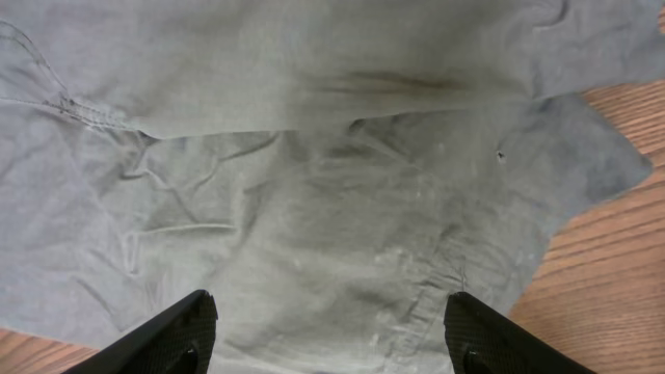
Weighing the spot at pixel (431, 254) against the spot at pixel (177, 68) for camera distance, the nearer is the spot at pixel (177, 68).
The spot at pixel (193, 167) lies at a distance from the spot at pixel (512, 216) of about 199 mm.
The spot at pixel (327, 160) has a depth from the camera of 201 mm.
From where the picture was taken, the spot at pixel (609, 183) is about 186 mm away.
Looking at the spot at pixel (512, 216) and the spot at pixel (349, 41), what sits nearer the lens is the spot at pixel (349, 41).
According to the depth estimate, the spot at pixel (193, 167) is 214 mm from the camera.
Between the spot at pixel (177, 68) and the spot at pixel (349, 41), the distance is 97 mm.
